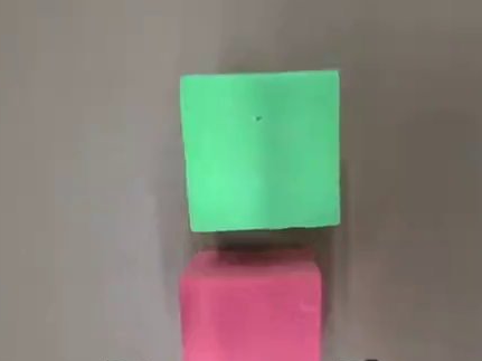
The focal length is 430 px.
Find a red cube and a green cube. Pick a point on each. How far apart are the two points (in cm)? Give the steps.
Red cube: pixel (251, 326), depth ≈ 18.1 cm
Green cube: pixel (260, 151), depth ≈ 16.7 cm
Difference in the image plane ≈ 7.1 cm
Depth difference = 18.1 - 16.7 = 1.4 cm
Straight-line distance = sqrt(difference in the image plane^2 + depth difference^2) = sqrt(7.1^2 + 1.4^2) = 7.2 cm
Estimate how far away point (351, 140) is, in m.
0.222
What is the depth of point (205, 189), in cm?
16.9
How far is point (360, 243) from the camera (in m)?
0.232
